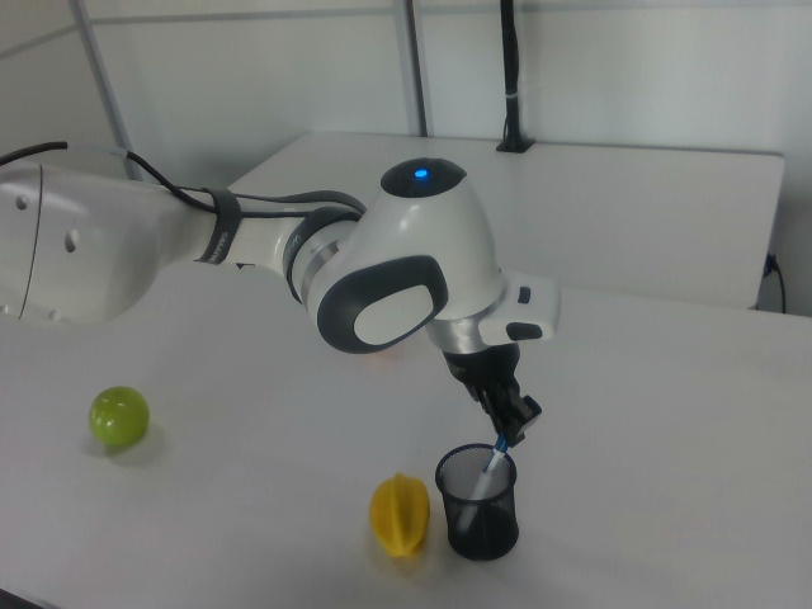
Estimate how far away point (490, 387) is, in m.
0.779
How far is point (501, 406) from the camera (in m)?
0.793
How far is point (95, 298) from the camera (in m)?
0.514
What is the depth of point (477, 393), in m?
0.813
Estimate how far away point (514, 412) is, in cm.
77.0
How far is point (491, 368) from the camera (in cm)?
73.7
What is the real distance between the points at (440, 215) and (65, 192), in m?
0.274
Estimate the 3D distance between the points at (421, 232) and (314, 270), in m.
0.096
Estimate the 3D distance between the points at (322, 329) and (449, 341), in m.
0.133
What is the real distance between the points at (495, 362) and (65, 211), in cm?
40.4
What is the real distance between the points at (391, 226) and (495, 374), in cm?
20.8
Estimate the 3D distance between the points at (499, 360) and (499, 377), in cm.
2.1
